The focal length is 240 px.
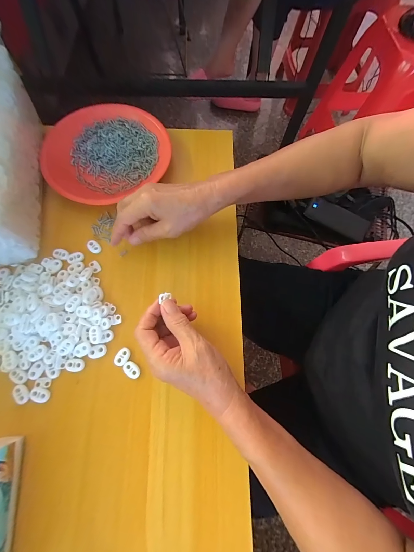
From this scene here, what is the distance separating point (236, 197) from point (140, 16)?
5.086 feet

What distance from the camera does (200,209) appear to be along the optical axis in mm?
298

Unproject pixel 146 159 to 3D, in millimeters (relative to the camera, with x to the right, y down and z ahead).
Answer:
(-100, -191, 394)

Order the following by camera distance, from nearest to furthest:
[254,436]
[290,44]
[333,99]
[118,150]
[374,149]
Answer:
1. [254,436]
2. [374,149]
3. [118,150]
4. [333,99]
5. [290,44]

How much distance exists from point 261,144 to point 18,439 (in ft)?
4.068

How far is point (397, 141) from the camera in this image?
0.254 meters

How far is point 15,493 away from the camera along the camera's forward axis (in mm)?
249

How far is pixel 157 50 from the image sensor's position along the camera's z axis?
1.429 meters

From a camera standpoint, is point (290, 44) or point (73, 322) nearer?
point (73, 322)

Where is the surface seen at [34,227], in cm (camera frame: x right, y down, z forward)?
(-23.6, -6.6, 32.8)

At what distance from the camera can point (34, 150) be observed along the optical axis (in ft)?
1.173

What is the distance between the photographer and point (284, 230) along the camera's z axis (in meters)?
0.592

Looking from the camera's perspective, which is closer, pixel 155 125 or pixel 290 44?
pixel 155 125

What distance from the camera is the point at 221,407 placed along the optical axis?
24.4 centimetres

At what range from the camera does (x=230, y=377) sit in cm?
25.2

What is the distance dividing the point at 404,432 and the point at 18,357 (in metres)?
0.391

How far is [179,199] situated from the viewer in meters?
0.292

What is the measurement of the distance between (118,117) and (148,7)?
127.9 centimetres

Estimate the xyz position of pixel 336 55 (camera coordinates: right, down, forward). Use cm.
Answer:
(56.2, -95.4, 104.0)

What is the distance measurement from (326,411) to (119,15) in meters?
1.824

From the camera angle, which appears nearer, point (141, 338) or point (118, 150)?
point (141, 338)

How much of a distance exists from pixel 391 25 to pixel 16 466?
4.355 ft

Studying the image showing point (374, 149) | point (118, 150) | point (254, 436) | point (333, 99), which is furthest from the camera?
point (333, 99)
